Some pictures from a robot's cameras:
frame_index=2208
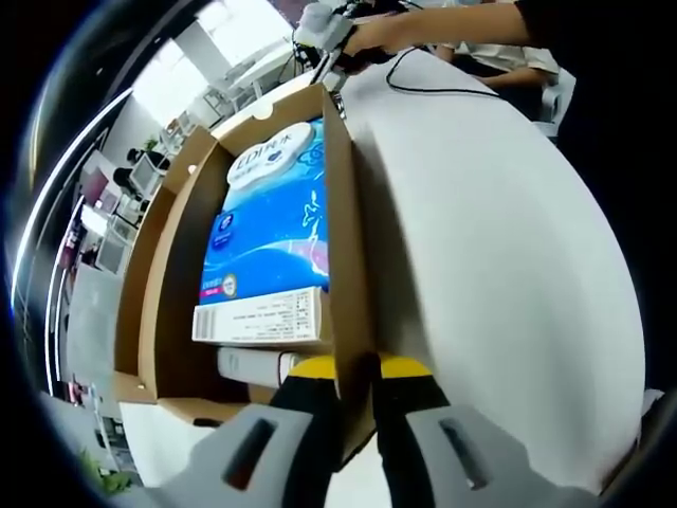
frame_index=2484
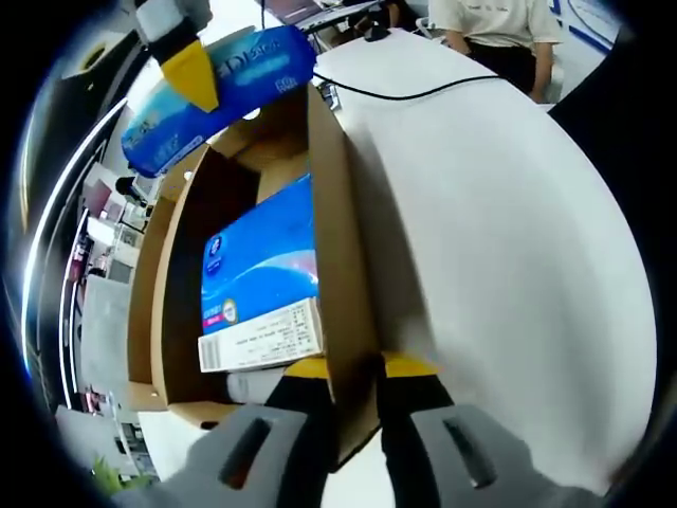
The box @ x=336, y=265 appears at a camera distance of 4.4 inches.
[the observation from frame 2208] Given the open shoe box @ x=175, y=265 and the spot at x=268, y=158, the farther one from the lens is the spot at x=268, y=158.
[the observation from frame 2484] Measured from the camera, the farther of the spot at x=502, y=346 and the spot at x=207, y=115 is the spot at x=502, y=346.
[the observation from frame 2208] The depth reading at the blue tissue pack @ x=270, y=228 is 5.9 inches.
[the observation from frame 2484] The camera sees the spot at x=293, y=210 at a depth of 5.7 inches.
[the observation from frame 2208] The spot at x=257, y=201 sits 6.7 inches from the camera.
